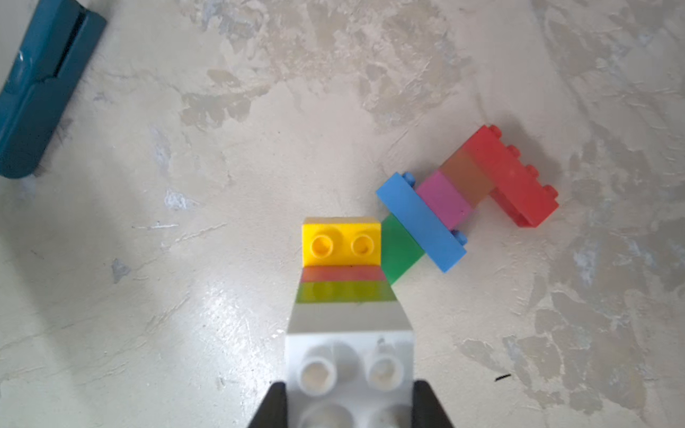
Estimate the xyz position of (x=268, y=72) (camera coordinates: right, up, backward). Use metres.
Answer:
(-0.057, 0.103, -0.278)

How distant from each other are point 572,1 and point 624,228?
152 mm

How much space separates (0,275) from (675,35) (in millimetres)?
545

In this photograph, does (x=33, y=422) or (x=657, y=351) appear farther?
(x=33, y=422)

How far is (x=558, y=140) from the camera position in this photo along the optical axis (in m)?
0.242

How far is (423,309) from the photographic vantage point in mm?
253

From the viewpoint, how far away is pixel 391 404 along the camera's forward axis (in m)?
0.090

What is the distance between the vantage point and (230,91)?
28.2 cm

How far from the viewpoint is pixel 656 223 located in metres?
0.230

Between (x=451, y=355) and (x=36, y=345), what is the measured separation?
33.1 centimetres

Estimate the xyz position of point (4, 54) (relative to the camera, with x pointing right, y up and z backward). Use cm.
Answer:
(-29.6, 13.1, -31.7)

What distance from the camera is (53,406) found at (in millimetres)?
298

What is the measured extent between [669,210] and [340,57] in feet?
0.808

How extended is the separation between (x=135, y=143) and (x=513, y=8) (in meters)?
0.307

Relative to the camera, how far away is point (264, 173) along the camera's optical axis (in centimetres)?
27.6

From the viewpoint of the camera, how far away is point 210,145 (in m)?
0.284

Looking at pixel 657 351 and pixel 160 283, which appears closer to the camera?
pixel 657 351

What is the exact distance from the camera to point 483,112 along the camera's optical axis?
9.88 inches

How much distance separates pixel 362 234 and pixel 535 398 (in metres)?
0.193

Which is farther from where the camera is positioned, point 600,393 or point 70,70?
point 70,70

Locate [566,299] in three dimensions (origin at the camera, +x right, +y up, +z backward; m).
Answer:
(0.151, -0.053, -0.238)
